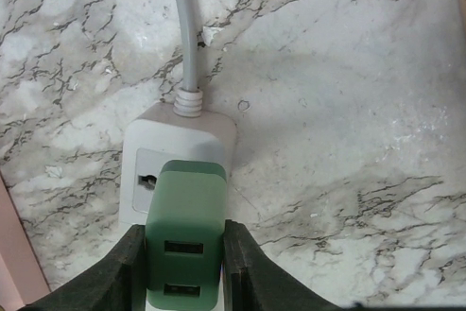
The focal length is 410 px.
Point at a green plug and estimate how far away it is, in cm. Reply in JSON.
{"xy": [185, 220], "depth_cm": 13.0}
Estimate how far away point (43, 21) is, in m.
0.209
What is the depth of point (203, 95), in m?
0.206
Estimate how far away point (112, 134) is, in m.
0.226
